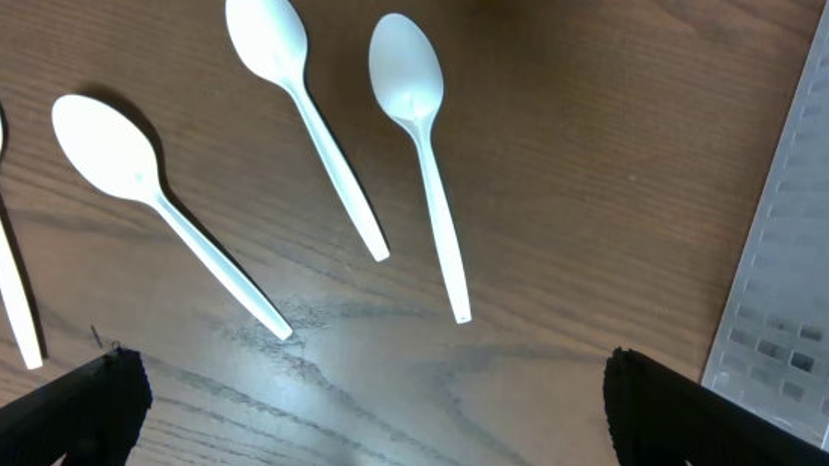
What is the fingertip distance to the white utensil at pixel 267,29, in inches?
8.3 inches

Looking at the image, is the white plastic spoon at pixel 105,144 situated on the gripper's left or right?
left

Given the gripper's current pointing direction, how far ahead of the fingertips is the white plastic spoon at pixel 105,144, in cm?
17.3 centimetres

